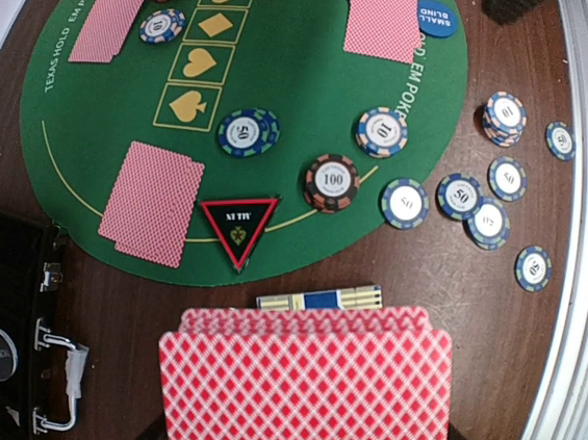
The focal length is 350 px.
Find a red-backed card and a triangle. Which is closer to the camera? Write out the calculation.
Red-backed card: at (348, 407), depth: about 6.6 cm
Triangle: at (239, 221), depth: about 26.2 cm
Comparison: 6.6 < 26.2
Answer: red-backed card
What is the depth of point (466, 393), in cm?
25.8
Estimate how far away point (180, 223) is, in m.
0.274
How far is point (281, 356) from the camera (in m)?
0.068
